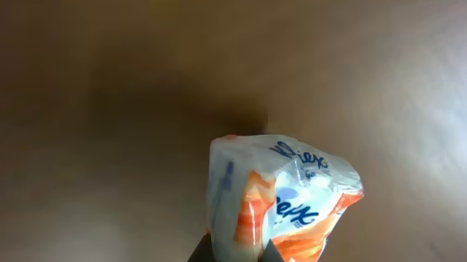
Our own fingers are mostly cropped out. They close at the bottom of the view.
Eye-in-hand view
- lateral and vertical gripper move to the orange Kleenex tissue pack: right: 15 mm and up: 21 mm
